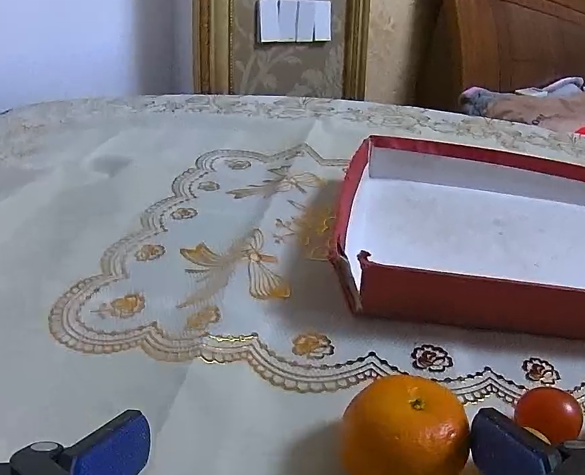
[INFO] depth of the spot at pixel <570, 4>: 151.1 cm
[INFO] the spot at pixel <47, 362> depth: 20.5 cm
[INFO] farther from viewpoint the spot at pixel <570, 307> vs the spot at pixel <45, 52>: the spot at pixel <45, 52>
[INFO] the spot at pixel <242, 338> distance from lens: 22.1 cm
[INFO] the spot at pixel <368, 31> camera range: 114.9 cm
